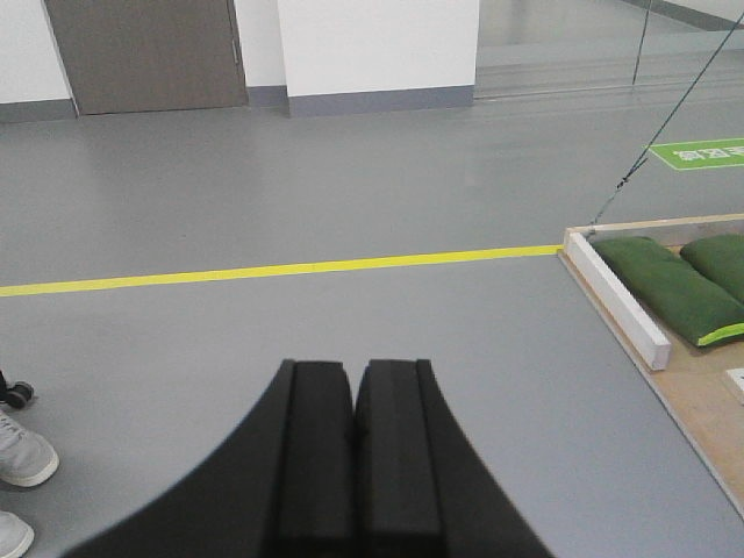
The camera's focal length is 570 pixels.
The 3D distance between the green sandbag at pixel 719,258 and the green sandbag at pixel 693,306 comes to 267 mm.
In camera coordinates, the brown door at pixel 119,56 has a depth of 3006 mm.
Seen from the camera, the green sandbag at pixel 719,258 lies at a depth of 1540 mm.
